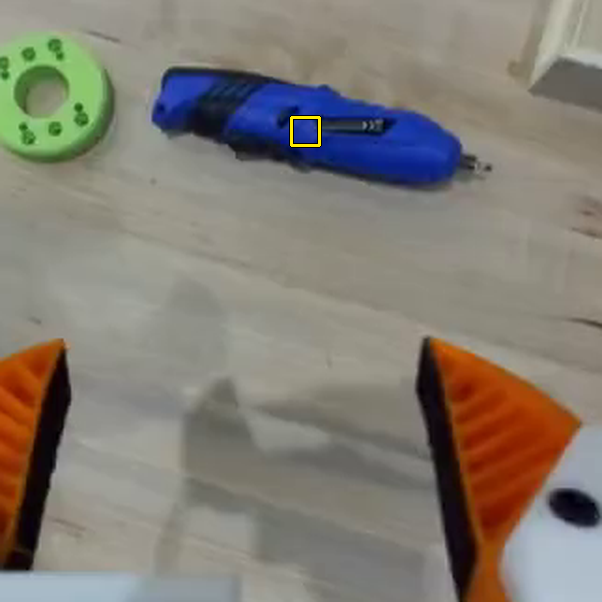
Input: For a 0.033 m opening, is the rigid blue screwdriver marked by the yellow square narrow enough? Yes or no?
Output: no
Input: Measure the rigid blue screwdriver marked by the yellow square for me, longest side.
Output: 0.221 m
